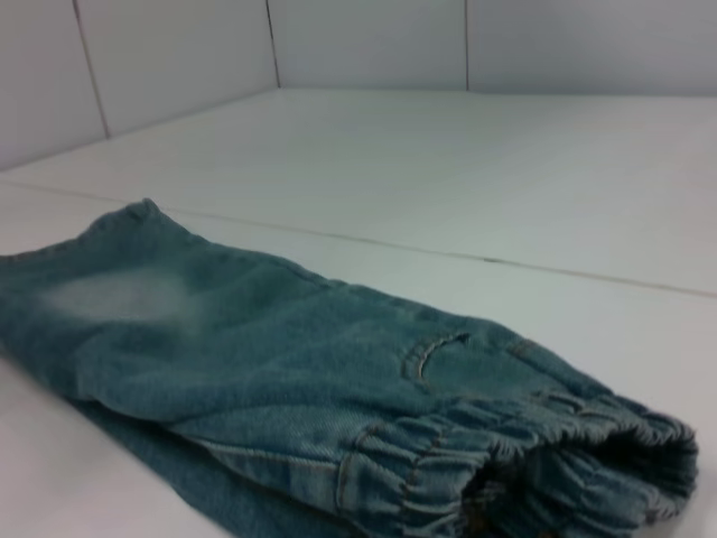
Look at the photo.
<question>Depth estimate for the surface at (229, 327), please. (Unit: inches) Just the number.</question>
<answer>16.4</answer>
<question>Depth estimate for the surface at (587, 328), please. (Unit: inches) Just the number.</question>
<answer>15.6</answer>
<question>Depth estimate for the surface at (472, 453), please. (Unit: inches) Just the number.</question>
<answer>9.8</answer>
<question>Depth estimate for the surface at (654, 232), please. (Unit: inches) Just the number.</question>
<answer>20.5</answer>
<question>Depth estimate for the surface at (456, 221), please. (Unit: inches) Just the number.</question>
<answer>23.0</answer>
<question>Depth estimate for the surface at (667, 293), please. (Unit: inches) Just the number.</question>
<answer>16.9</answer>
